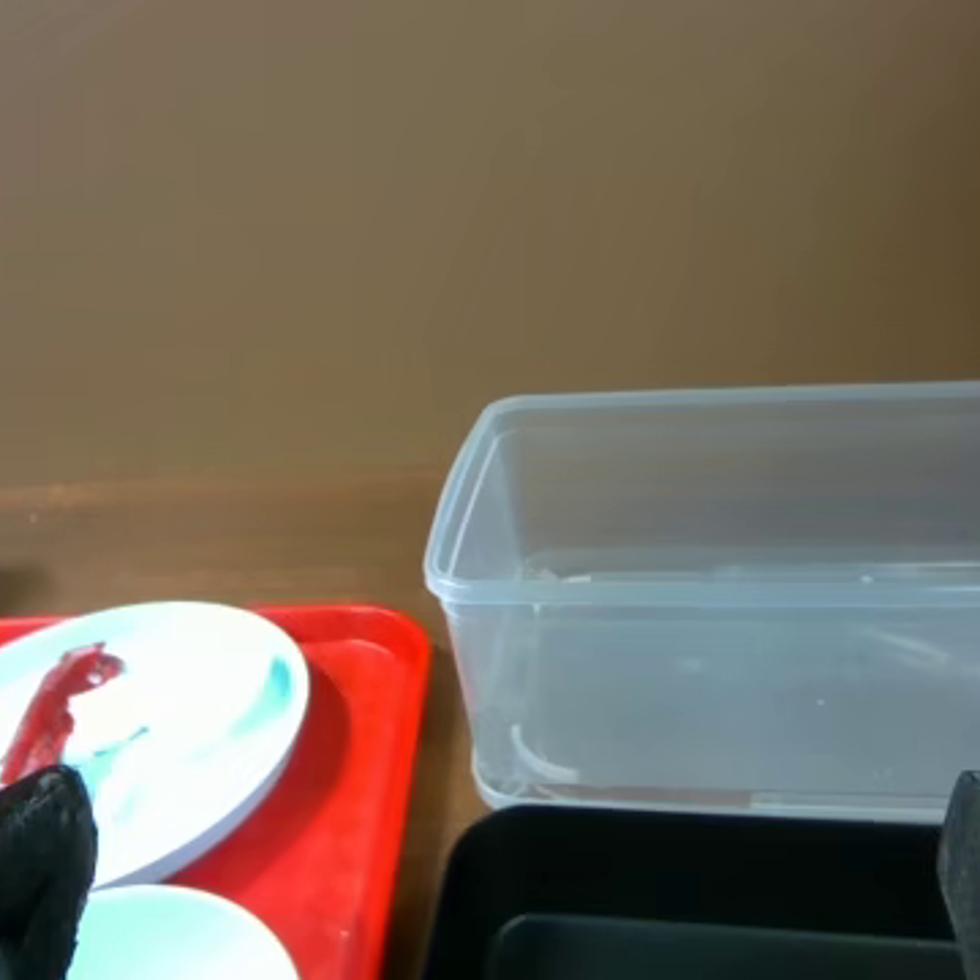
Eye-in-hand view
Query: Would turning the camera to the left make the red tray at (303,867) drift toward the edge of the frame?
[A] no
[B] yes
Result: A
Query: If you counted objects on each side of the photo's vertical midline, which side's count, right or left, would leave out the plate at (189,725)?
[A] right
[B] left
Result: A
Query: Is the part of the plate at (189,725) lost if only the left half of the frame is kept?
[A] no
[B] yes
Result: A
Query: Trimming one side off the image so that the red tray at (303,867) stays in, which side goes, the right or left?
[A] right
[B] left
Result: A
